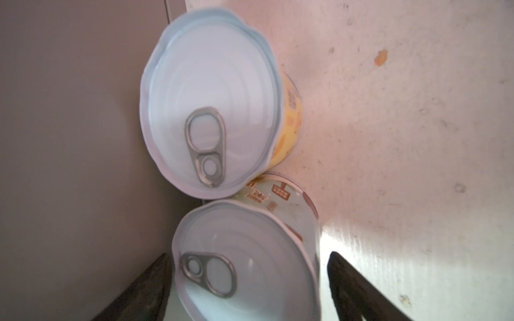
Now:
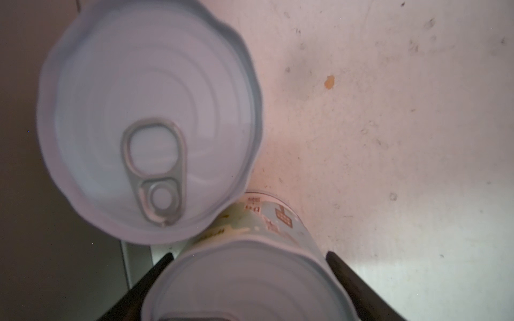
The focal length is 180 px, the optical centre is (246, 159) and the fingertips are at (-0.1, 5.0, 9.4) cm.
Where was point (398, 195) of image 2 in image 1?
[468, 187]
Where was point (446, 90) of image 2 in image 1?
out of view
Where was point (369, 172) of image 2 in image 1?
[426, 158]
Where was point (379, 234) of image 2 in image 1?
[435, 228]
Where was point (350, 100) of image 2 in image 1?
[406, 76]
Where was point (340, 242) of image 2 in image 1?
[383, 230]
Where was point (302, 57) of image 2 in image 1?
[349, 34]
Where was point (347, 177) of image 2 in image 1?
[396, 163]
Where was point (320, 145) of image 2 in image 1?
[365, 127]
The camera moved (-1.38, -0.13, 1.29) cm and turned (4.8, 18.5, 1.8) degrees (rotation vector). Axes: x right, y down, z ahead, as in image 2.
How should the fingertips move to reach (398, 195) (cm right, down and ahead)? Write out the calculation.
Same point in image 1: (468, 187)
Lens distortion: small
With the camera's turn undone = (468, 187) rotated by (-4.8, -18.5, -1.8) degrees = (363, 189)
Disparity in x = 363 − 398 = -35 px
Pixels from centre = 363 − 246 = 117 px
Depth = (focal length × move right − pixels from centre × move ahead) / disparity = (180 × (-1.38) − 117 × 1.29) / (-35) = (-248.4 − 150.93) / (-35) = -399.33 / (-35) = 11.4 cm
Right of the camera ≈ 9.7 cm
Down from the camera ≈ 2.1 cm
From the fingertips = (right, down, depth) − fingertips = (9.7, 2.1, 11.4) − (-0.1, 5.0, 9.4) = (9.8, -2.9, 2.0) cm
Between the fingers? no
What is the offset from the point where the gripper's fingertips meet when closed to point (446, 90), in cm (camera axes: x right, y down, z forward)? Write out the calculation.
Same point in image 1: out of view, so can't triangulate
Estimated depth ≈ 10.6 cm
Right of the camera ≈ 11.8 cm
Down from the camera ≈ -3.8 cm
From the fingertips = (right, down, depth) − fingertips = (11.8, -3.8, 10.6) − (-0.1, 5.0, 9.4) = (11.9, -8.8, 1.2) cm
Between the fingers? no
